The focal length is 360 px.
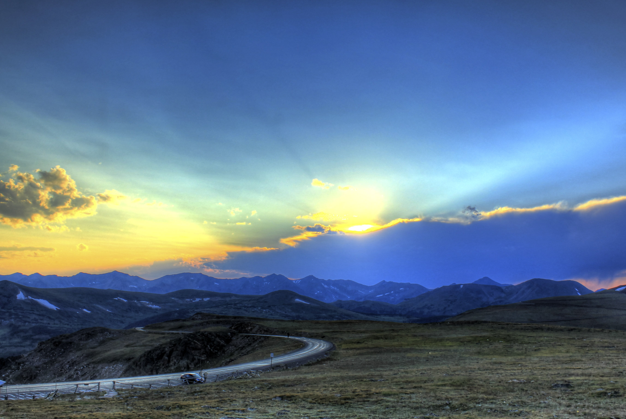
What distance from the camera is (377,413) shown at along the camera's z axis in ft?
84.9

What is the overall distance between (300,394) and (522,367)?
2866 centimetres

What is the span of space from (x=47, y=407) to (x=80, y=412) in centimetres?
571

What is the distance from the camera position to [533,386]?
101 feet

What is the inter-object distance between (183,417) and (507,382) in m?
28.6

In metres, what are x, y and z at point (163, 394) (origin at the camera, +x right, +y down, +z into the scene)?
(-15.98, 20.28, 39.93)

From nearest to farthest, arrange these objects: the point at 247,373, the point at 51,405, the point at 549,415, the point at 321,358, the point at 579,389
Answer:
the point at 549,415 → the point at 579,389 → the point at 51,405 → the point at 247,373 → the point at 321,358

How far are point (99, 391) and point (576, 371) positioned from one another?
53.7m

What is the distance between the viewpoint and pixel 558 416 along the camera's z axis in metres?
21.4

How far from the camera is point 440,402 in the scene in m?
27.4

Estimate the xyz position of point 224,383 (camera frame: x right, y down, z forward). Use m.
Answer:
(-10.88, 22.11, 45.63)

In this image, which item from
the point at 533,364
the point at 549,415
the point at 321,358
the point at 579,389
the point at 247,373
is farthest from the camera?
the point at 321,358

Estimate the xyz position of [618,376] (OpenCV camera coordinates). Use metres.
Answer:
(29.50, 16.31, 32.11)

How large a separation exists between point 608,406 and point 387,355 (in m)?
44.4

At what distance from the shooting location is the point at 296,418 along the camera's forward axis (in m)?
25.4

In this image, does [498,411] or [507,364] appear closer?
[498,411]

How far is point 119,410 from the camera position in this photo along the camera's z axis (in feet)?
97.9

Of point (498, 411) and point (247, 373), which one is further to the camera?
point (247, 373)

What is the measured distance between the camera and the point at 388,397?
3007cm

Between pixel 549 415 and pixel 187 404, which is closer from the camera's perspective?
pixel 549 415

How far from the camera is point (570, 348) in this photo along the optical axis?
200ft

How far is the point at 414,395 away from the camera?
3019 cm

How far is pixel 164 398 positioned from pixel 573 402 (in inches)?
1440
